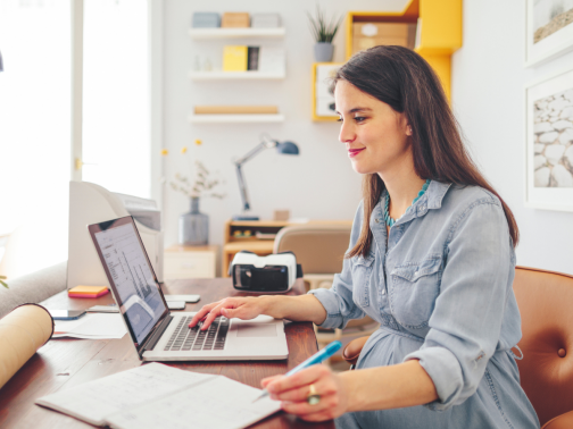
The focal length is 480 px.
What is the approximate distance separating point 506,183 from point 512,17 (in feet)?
2.58

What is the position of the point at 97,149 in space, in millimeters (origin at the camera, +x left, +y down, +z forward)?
(1065, -367, 2626)

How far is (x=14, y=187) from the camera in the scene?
196 centimetres

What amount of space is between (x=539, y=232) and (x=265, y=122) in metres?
2.16

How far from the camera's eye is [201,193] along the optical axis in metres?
3.68

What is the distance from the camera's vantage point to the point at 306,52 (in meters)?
3.67

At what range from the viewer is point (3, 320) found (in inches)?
31.0

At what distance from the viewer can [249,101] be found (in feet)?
12.0

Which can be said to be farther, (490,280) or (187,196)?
(187,196)

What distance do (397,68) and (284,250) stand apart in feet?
4.36

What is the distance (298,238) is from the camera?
219 centimetres

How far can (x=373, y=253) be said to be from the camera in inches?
43.4

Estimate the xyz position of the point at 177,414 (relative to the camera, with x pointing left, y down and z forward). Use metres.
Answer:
(0.14, 0.26, 0.60)

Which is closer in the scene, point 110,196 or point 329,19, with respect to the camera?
point 110,196

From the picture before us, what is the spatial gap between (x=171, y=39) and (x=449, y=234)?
3.32 m

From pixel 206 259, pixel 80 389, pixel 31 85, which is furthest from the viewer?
pixel 206 259

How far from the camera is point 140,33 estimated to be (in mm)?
3385

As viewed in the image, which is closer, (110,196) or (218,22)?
(110,196)

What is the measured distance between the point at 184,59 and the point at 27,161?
76.5 inches

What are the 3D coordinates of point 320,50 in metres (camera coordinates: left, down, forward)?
(-0.24, -1.20, 3.50)

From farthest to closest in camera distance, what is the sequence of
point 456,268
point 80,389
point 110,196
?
point 110,196
point 456,268
point 80,389

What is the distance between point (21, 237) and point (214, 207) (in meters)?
1.82

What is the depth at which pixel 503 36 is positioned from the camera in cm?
238
